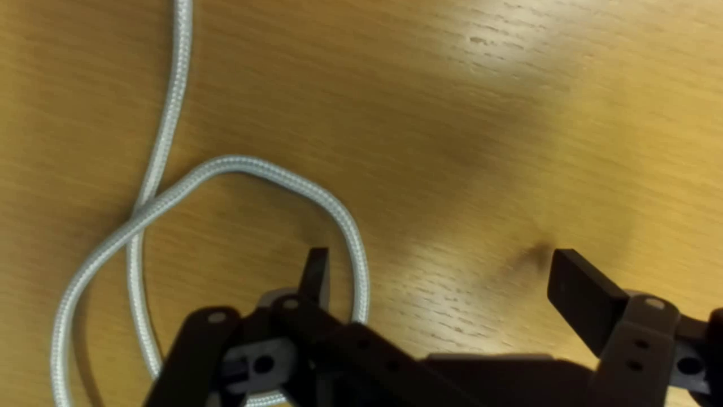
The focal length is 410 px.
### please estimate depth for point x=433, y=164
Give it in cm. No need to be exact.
16

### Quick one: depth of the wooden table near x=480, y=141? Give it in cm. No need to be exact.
16

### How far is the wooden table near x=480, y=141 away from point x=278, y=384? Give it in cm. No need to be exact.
11

